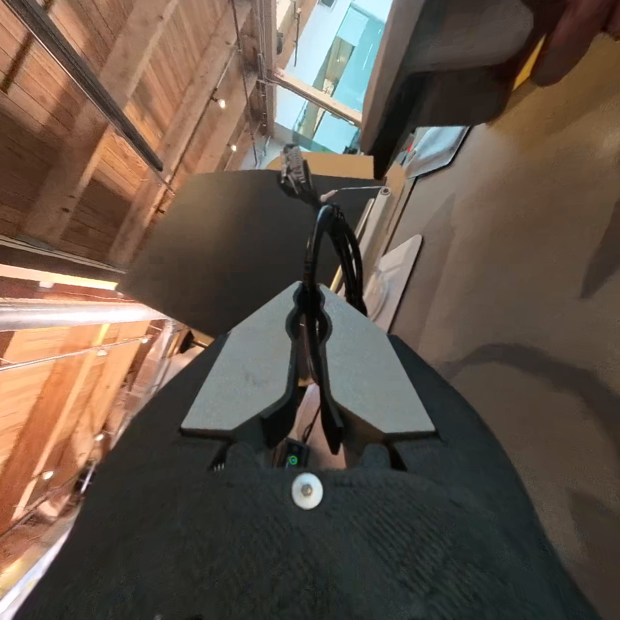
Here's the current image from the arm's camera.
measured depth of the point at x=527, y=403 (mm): 151
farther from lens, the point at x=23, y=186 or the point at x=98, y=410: point at x=98, y=410
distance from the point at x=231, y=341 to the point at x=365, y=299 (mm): 421
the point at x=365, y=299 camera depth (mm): 491
